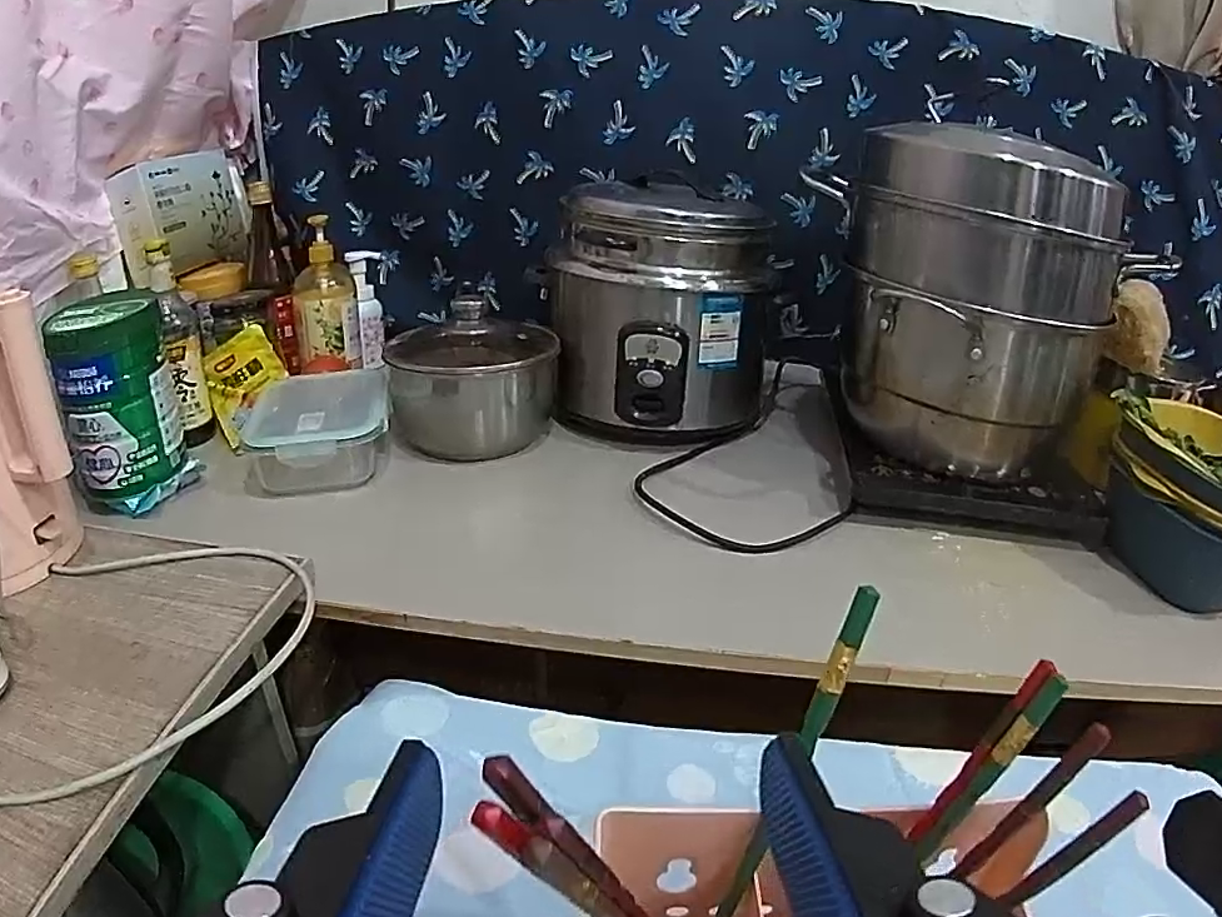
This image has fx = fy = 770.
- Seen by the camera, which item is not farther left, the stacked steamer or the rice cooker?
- The stacked steamer
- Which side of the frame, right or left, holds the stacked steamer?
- Right
